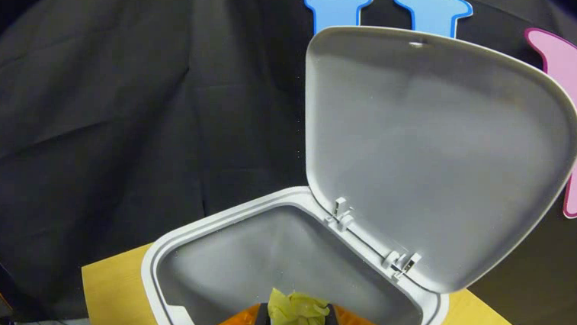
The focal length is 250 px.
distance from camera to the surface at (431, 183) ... 14.0 centimeters
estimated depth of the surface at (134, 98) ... 64.7 centimeters
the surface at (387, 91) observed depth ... 15.1 centimeters
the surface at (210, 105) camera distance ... 61.8 centimeters
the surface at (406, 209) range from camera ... 16.1 centimeters
